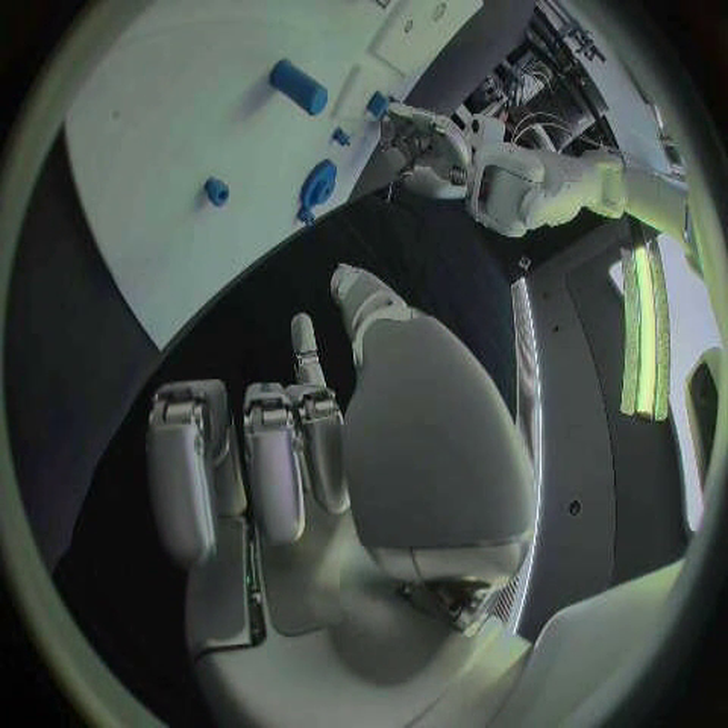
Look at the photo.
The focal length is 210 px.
Of the spot at pixel [326, 243] and the spot at pixel [480, 252], which one is farther from the camera? The spot at pixel [480, 252]
Give the depth of the spot at pixel [473, 273] relative to the camera. 156.1 centimetres
How far away does the spot at pixel [340, 228] sit from the point where this was shot? 83.4 centimetres
Identify the one closer to the camera: the spot at pixel [225, 273] or the spot at pixel [493, 326]. The spot at pixel [225, 273]
What's the depth to the spot at pixel [340, 188]? 30.9 centimetres
